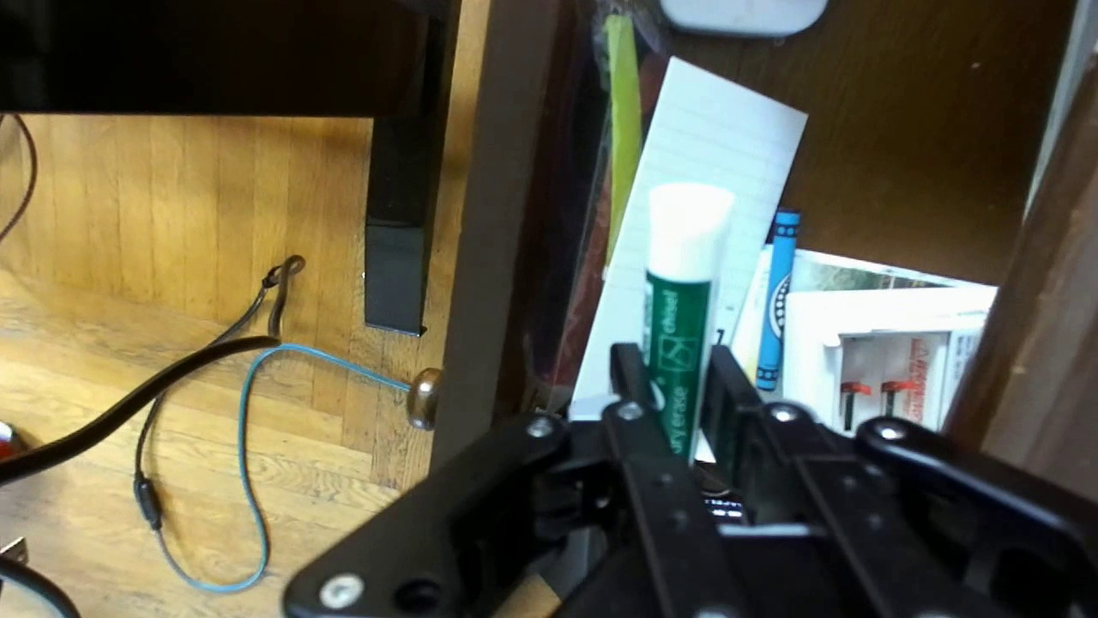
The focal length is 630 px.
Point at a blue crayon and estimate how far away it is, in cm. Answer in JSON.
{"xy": [787, 220], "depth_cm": 24.0}
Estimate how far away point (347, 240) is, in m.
0.860
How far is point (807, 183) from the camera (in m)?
0.244
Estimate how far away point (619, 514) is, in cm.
11.0
